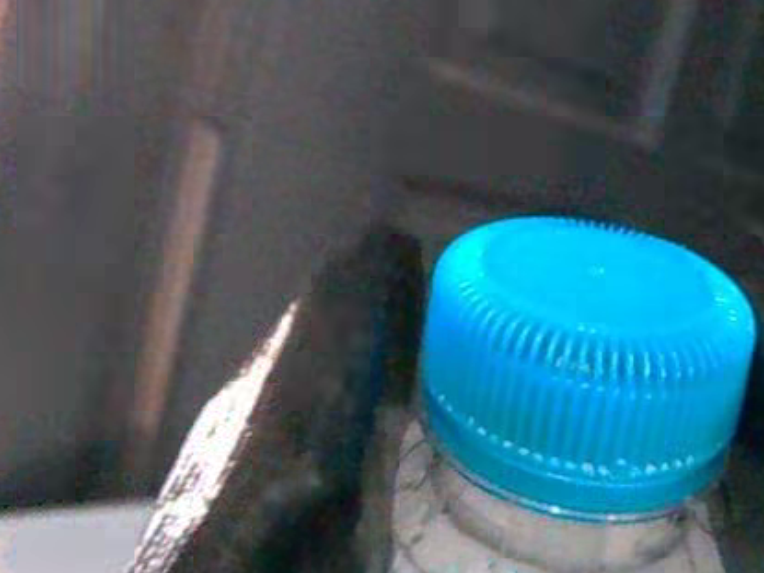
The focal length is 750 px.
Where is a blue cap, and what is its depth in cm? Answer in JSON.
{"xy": [588, 347], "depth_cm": 6.1}
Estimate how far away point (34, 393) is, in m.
0.426
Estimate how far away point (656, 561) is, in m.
0.068
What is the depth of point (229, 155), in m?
0.447
